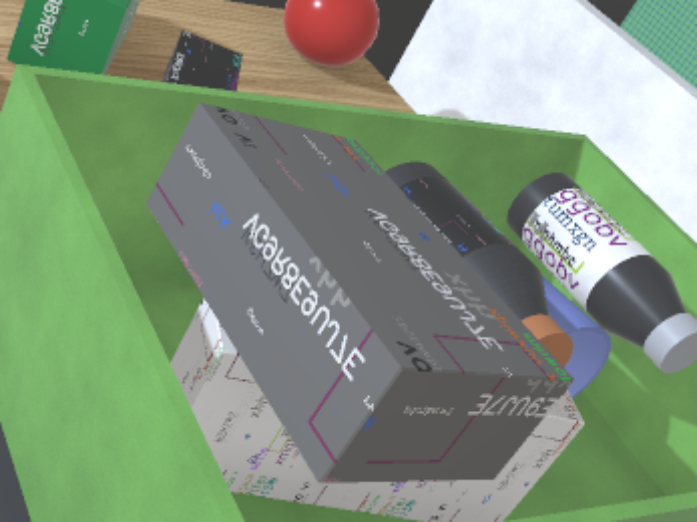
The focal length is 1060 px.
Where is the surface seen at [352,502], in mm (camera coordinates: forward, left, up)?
(506, -1, -112)

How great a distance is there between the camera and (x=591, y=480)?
61.7 cm

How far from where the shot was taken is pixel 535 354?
0.424 m

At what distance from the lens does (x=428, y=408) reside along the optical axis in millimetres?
383

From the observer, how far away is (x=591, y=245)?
1.917 ft

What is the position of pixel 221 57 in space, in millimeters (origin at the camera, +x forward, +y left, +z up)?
(742, 89, 145)

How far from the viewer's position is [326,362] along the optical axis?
1.259 ft

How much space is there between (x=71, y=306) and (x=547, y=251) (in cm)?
29.7

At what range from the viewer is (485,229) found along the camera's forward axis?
0.509 m

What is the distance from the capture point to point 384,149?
599 millimetres

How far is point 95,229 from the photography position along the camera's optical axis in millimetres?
387

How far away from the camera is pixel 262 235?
1.369ft

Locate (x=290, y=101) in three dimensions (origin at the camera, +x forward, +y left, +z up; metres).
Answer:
(0.542, 0.030, 0.082)
